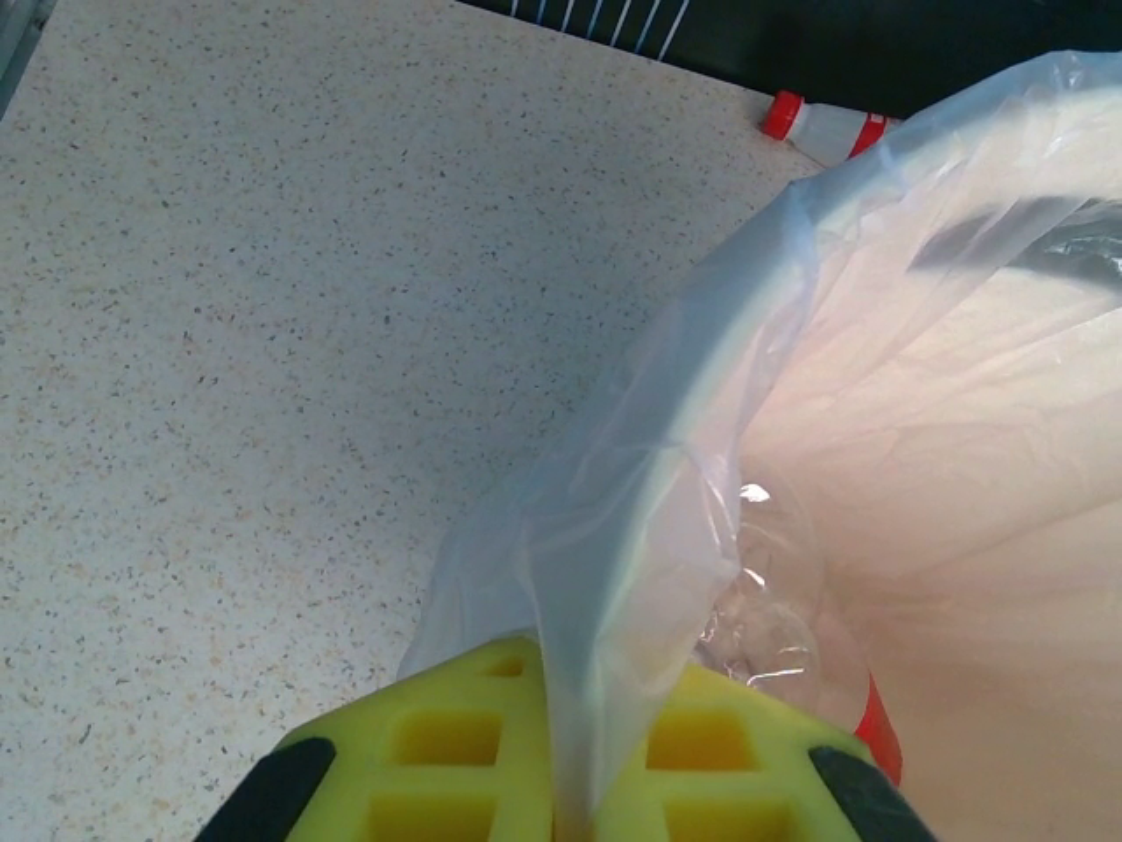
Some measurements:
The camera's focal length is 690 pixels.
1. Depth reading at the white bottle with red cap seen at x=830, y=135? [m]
0.475m.
